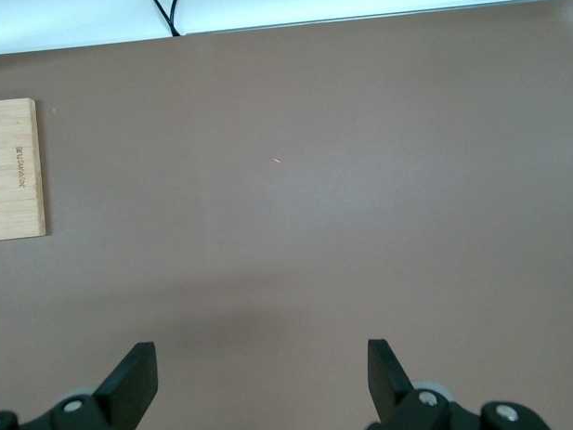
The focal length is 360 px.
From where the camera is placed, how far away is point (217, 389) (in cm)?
60.8

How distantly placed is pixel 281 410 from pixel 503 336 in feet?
1.321

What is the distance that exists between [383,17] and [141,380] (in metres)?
0.688

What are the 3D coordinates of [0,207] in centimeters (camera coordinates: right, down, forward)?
(-48.7, -1.3, 60.6)

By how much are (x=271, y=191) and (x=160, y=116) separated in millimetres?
236

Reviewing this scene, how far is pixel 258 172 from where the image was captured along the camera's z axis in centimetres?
62.4

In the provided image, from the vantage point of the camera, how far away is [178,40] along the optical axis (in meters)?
0.632

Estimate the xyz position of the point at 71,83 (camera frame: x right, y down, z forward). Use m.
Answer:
(-0.380, -0.233, 0.628)

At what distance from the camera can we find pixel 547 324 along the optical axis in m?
0.616

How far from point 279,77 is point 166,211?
305 mm

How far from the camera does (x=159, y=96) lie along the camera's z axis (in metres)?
0.628

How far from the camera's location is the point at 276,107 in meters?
0.628

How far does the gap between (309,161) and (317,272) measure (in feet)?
0.633

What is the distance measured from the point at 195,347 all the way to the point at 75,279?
0.239m

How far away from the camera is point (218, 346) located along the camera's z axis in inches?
24.07

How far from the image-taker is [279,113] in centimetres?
62.8

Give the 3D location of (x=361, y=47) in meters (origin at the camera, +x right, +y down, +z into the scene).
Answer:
(0.133, -0.295, 0.632)

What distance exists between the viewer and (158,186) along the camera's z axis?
2.042ft
